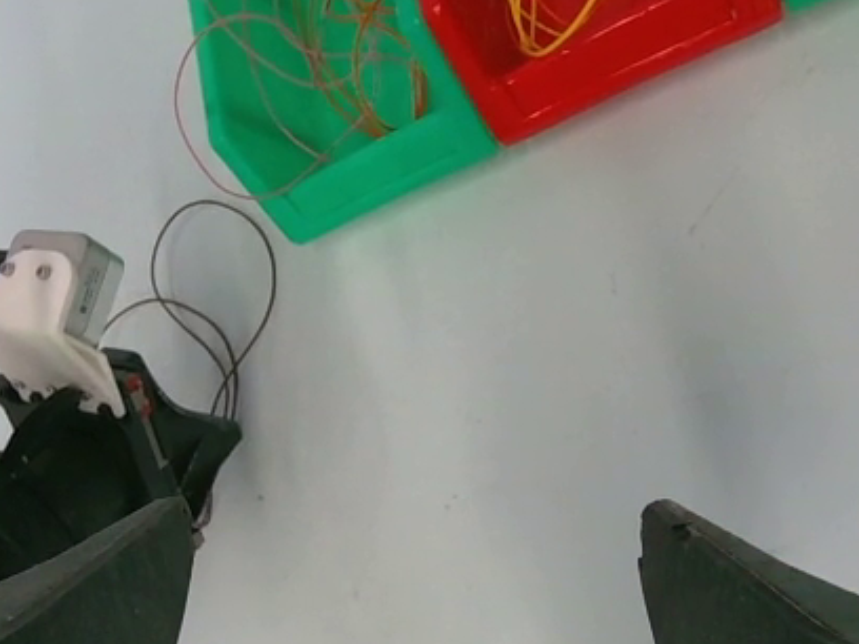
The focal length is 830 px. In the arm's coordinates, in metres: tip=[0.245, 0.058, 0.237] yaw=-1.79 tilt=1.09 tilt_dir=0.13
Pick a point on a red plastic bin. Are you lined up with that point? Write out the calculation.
Red plastic bin: pixel (655, 24)
Spot straight below the gripper: (723, 504)
Gap right in the image: about -0.004 m
Gap up in the image: about 0.183 m
Image right, in the arm's axes = (cos(yaw), sin(yaw)) = (cos(-1.79), sin(-1.79)) = (-0.217, -0.976)
Image up, in the arm's axes = (-sin(yaw), cos(yaw)) = (0.976, -0.217)
Move = gap right * image right + gap up * image up = -0.004 * (-0.217, -0.976) + 0.183 * (0.976, -0.217) = (0.179, -0.036) m
New position = tip + move = (0.245, 0.058) + (0.179, -0.036) = (0.424, 0.022) m
Distance to move = sqrt(0.179^2 + (-0.036)^2) = 0.183 m
Lined up (within 0.02 m)? 0.183 >= 0.02, so no
